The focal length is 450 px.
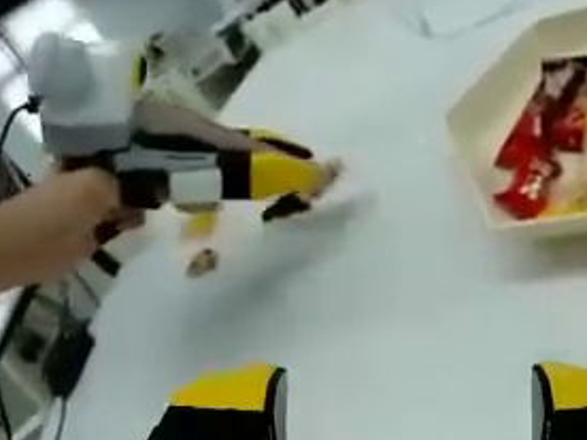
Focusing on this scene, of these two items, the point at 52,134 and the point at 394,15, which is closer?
the point at 52,134

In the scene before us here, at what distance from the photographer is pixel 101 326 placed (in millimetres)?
546

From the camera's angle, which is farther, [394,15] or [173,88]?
[173,88]

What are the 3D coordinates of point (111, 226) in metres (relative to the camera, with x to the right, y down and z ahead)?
(-0.134, 0.008, 0.311)

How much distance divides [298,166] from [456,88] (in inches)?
6.59

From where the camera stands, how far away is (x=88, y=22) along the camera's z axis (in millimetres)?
4440

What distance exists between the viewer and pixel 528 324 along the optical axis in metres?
0.18

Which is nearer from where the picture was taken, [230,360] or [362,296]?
[362,296]

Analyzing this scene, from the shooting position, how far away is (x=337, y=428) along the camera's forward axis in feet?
0.70

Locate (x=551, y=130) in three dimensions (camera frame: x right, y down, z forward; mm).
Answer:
(141, -48, 214)

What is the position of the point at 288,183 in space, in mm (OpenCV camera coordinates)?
(-3, -23, 286)

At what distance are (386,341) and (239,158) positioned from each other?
5.41 inches

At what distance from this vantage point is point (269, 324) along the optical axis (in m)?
0.31

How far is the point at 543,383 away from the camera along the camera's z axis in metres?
0.08

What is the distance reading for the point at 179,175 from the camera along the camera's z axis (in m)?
0.26

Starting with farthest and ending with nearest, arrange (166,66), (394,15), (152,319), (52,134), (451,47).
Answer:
(166,66)
(394,15)
(152,319)
(451,47)
(52,134)

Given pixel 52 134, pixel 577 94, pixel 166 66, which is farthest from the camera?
pixel 166 66

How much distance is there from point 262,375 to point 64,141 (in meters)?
0.21

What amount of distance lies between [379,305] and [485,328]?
0.07 m

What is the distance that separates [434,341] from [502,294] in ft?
0.13

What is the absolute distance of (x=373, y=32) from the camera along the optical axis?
607 millimetres

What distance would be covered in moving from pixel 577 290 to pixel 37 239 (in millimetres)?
300

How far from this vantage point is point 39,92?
9.07 inches
